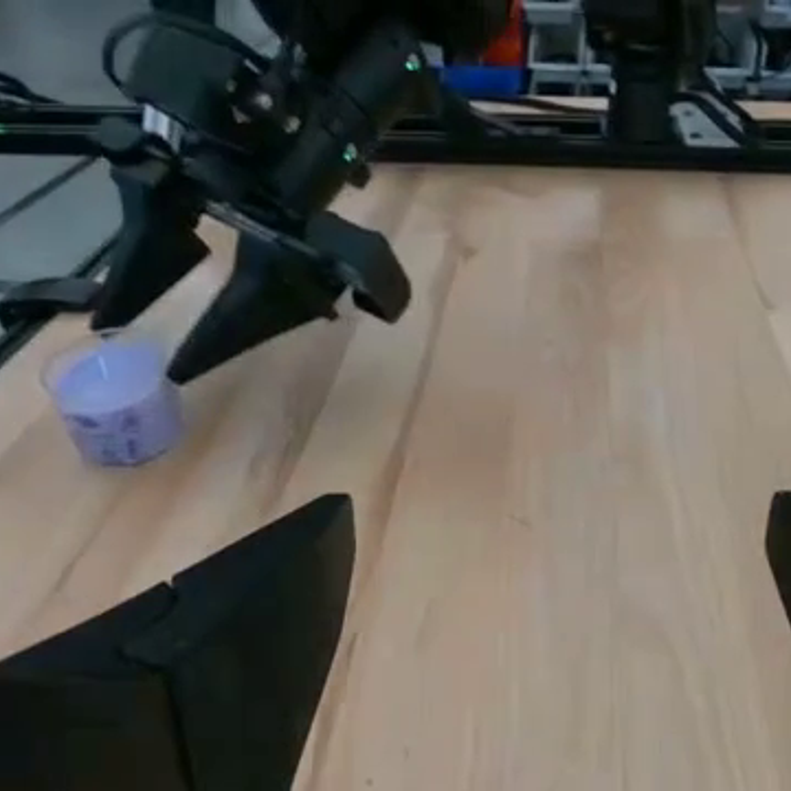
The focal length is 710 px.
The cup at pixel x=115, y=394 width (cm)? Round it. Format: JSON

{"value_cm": 4}

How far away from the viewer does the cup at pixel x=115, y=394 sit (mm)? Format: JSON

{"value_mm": 305}

